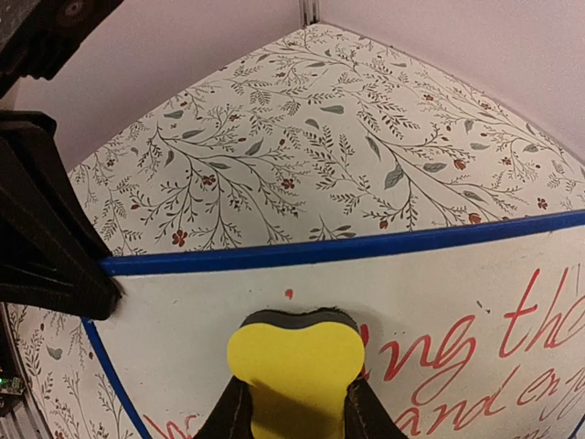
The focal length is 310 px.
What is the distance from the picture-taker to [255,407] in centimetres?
8.1

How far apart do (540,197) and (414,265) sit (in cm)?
33.2

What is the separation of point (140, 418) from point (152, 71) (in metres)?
0.481

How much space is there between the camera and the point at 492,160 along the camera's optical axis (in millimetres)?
328

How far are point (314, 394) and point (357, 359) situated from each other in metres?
0.017

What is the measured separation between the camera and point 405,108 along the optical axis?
38.3cm

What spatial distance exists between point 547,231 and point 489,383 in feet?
0.239

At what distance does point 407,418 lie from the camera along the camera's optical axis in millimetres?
113

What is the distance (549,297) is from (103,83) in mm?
541

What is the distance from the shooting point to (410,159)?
33.4 centimetres

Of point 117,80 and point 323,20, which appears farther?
point 323,20

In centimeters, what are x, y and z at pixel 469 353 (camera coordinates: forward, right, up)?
(10.3, 7.0, -5.4)

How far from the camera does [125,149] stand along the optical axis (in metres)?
0.385

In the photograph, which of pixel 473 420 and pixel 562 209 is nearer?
pixel 473 420

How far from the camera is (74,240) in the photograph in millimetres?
88

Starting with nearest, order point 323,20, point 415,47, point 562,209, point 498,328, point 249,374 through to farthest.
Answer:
point 249,374, point 498,328, point 562,209, point 415,47, point 323,20

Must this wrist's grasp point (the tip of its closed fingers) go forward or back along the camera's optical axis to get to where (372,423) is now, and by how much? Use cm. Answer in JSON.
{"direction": "back", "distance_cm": 3.2}

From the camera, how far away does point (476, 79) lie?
1.356 feet

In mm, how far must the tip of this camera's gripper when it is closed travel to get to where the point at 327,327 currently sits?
29

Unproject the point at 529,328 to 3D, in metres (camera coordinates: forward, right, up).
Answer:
(0.100, 0.100, -0.047)

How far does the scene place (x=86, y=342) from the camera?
0.246 m

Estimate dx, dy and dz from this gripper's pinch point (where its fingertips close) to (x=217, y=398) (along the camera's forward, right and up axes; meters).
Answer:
(0.013, -0.032, -0.018)

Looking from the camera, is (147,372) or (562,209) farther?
(562,209)

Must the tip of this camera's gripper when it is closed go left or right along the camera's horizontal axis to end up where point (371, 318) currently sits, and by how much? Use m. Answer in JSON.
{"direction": "right", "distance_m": 0.024}

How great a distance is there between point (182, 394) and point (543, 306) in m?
0.153

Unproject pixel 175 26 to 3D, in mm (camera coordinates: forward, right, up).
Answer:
(411, -191, 309)

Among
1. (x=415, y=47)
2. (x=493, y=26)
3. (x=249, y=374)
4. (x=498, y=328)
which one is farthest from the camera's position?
(x=415, y=47)
